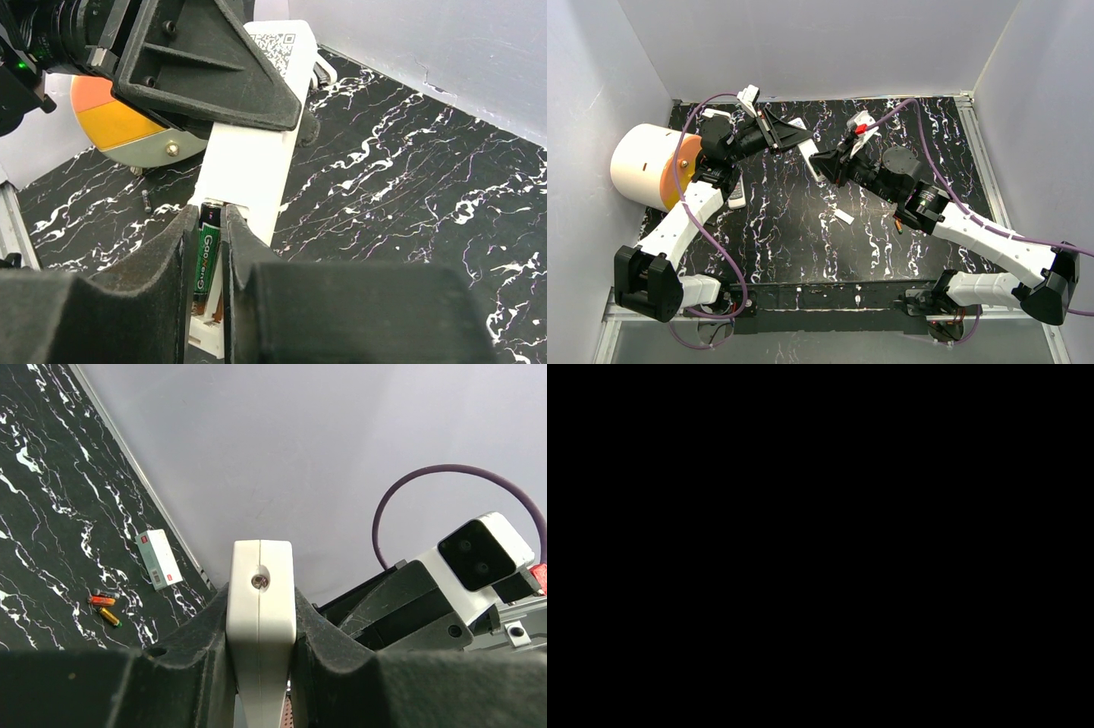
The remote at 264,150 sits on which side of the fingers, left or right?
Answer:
Right for the remote at 264,150.
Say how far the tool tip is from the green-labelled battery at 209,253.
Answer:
The gap is 0.017 metres.
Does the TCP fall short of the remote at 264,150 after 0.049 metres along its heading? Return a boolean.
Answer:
False
